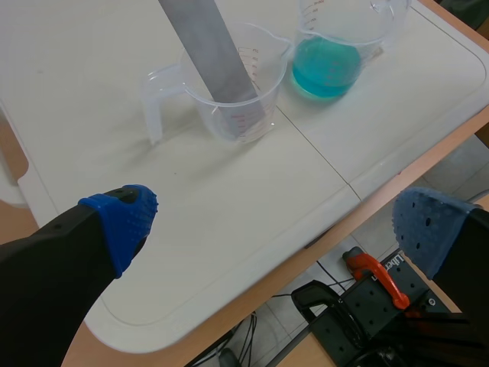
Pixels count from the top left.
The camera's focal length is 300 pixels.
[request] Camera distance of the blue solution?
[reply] 31.1 cm.
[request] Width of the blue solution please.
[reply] 7.3 cm.
